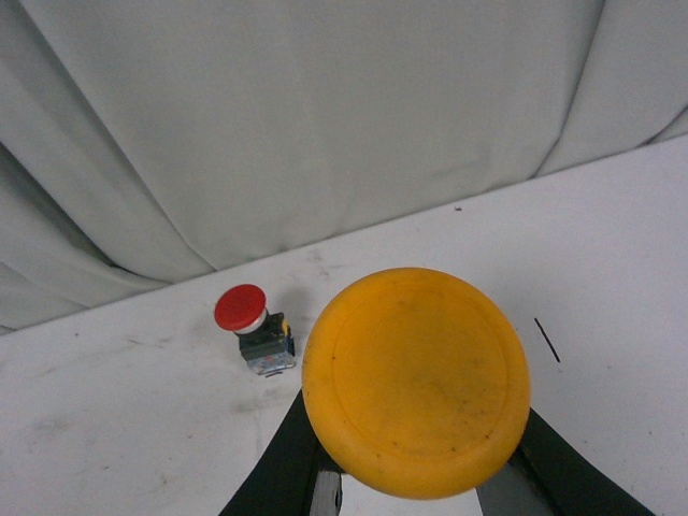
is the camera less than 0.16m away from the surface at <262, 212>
no
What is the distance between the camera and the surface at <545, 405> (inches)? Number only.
11.1
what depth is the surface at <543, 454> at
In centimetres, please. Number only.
6.4
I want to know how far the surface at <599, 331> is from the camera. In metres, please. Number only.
0.305
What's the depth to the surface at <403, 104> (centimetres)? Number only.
30.7
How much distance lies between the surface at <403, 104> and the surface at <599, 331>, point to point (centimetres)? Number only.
21.6
